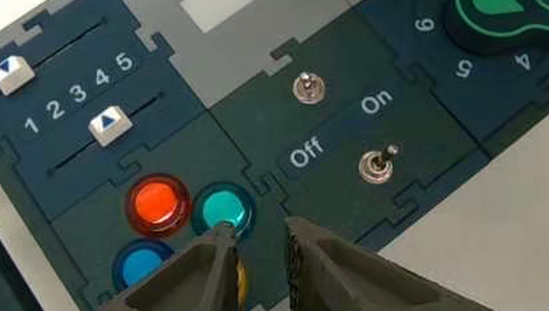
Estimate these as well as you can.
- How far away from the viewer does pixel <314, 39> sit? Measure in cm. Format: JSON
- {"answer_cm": 32}
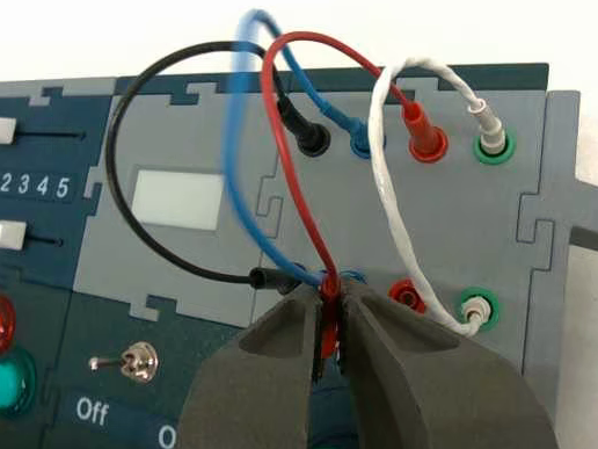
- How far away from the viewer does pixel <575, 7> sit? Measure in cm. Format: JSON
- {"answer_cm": 24}
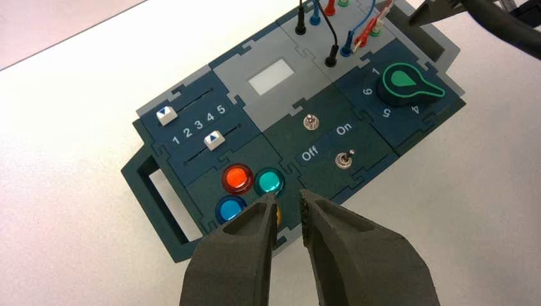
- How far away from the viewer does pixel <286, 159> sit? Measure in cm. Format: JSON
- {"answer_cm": 30}
